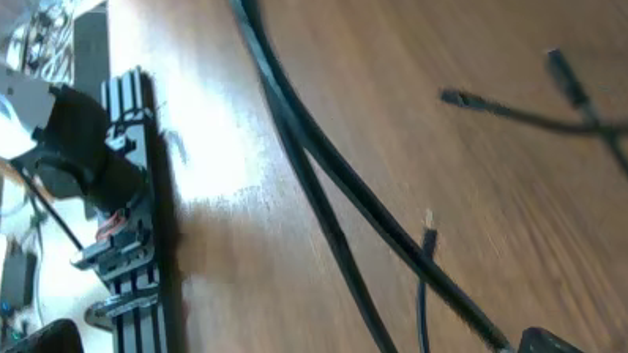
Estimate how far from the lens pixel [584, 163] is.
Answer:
43.1 cm
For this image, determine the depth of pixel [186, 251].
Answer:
53.5 cm
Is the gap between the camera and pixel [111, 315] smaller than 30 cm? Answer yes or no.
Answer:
no
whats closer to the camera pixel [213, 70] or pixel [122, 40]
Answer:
pixel [213, 70]
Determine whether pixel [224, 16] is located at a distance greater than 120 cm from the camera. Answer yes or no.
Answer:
no
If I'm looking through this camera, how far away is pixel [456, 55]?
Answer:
52.7 cm
